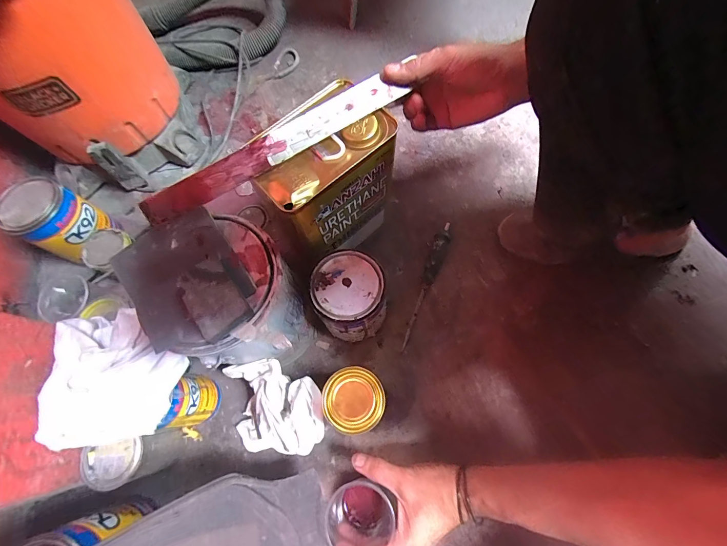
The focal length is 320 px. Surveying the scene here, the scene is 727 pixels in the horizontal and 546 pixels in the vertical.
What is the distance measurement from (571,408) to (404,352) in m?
0.25

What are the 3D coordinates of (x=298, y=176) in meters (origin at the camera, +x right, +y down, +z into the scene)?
(-0.070, -0.103, 0.349)

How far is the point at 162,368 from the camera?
14.90 inches

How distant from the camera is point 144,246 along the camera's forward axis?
36.0 centimetres

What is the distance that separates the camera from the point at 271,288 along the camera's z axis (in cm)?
34.6

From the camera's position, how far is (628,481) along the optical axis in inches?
10.34

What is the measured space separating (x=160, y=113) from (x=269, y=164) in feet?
1.33

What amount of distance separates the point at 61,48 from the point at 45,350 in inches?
15.75

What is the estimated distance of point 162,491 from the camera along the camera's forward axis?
1.490 feet

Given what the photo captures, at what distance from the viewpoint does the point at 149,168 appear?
2.072 feet

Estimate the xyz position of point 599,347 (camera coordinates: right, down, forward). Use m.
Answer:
(0.358, 0.113, 0.492)

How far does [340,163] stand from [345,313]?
0.18 meters

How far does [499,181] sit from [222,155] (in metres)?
0.55

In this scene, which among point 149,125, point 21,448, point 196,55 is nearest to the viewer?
point 21,448

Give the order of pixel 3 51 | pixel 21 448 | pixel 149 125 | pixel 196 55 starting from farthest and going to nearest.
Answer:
pixel 196 55 > pixel 149 125 > pixel 3 51 > pixel 21 448

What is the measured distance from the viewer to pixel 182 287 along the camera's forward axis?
336 mm

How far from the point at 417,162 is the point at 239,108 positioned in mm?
396

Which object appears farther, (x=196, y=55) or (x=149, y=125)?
(x=196, y=55)

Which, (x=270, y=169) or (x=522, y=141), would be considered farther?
(x=522, y=141)

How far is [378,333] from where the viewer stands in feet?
1.71

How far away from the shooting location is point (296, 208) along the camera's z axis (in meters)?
0.33

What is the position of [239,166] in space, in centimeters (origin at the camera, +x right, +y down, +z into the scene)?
(-12.9, -11.1, 33.7)

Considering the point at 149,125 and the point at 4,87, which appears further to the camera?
the point at 149,125
